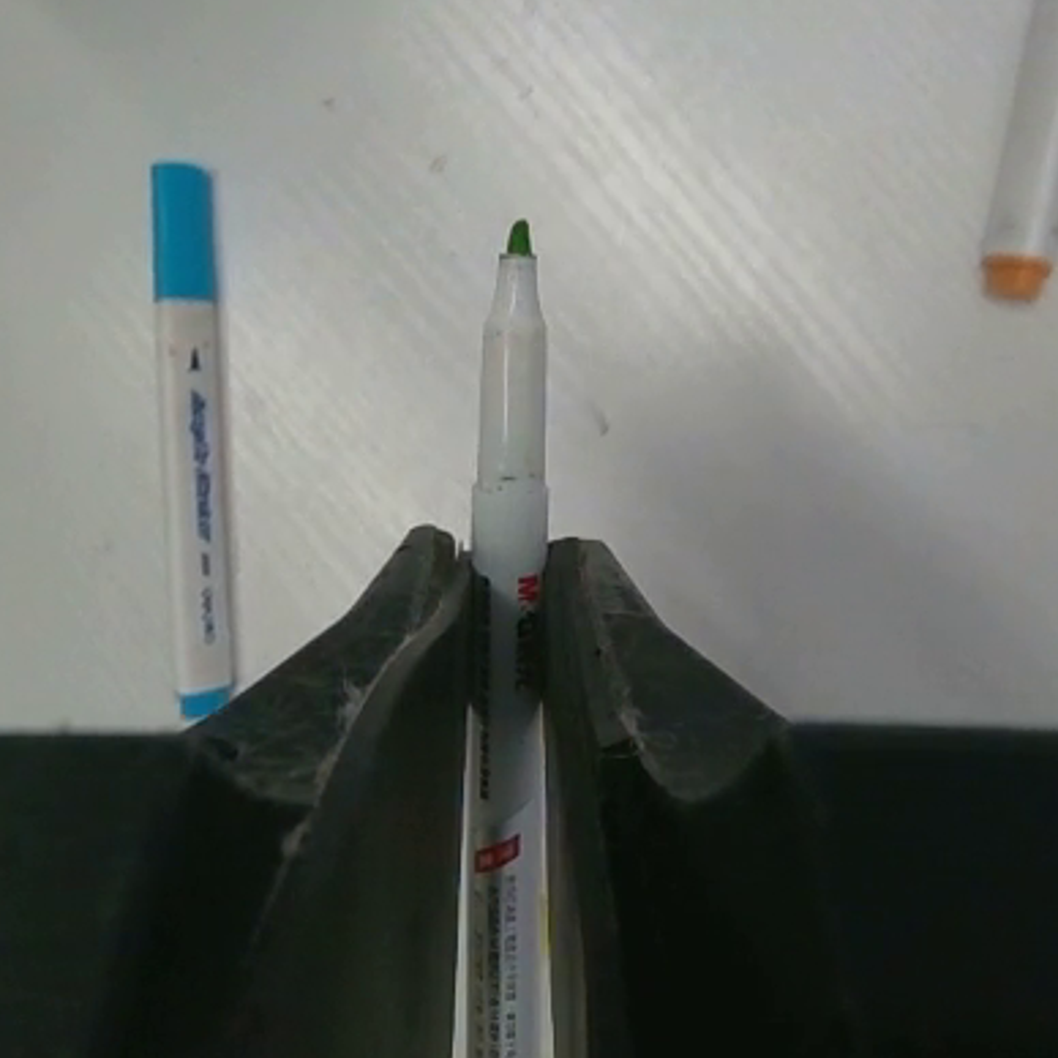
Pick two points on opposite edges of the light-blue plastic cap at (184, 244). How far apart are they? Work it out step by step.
Physical size ≈ 3.0 cm
Edges: (184, 164), (184, 301)
Size in the image = 301 − 164 = 137 px
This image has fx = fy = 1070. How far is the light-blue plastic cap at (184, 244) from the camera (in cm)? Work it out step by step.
Depth = focal length × physical size ÷ size in the image = 1070 × 3.0 ÷ 137 = 23.4 cm
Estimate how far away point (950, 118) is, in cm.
21.0
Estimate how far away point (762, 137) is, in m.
0.216
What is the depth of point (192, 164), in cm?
23.3
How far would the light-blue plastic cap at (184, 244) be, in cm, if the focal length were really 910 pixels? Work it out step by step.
Depth = focal length × physical size ÷ size in the image = 910 × 3.0 ÷ 137 = 19.9 cm
